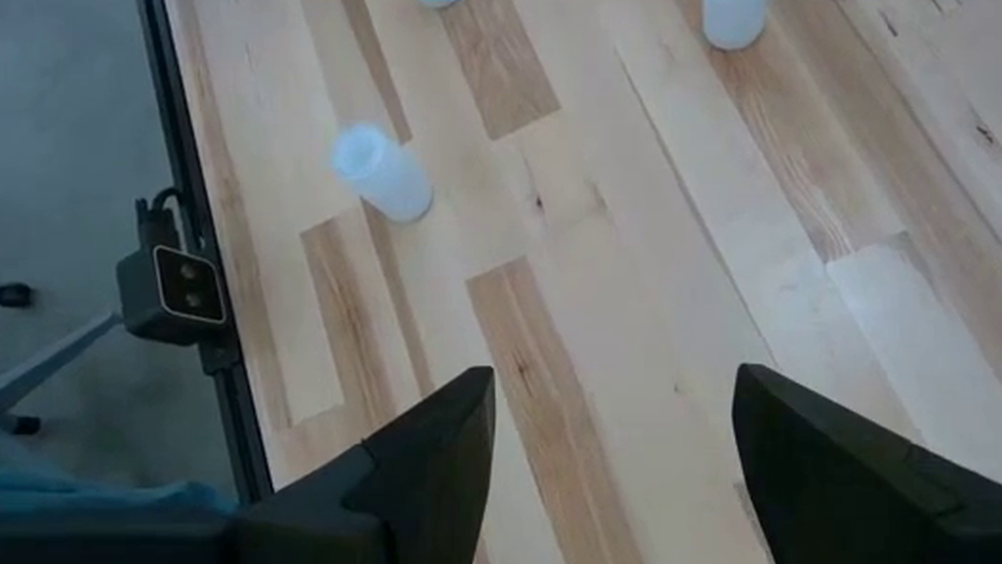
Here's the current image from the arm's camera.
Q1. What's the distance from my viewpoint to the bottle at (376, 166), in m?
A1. 0.311

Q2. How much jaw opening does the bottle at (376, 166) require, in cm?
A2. 3.3

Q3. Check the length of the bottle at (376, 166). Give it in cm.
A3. 6.4

